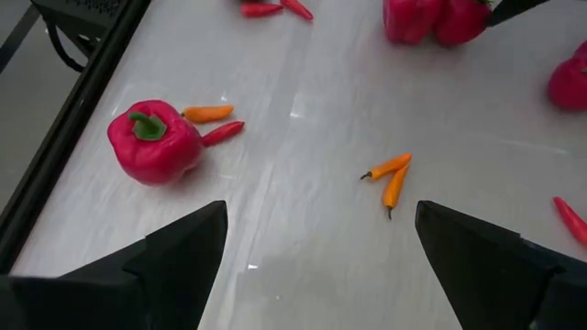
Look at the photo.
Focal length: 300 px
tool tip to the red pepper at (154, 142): 20.0 cm
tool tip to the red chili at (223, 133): 24.6 cm
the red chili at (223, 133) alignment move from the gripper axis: left: 9.2 cm, down: 2.1 cm
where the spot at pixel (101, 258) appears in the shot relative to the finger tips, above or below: below
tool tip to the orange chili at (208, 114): 26.5 cm
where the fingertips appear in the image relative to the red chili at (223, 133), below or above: below
